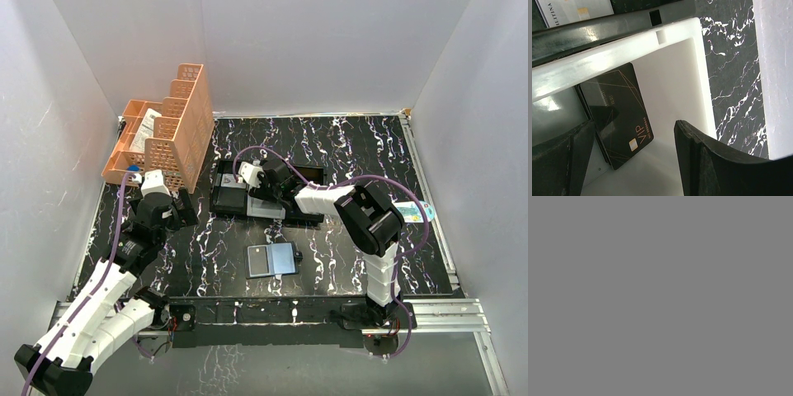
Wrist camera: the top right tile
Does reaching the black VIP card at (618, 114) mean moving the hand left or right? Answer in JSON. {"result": "left"}
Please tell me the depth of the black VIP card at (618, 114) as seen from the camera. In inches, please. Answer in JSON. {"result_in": 6.5}
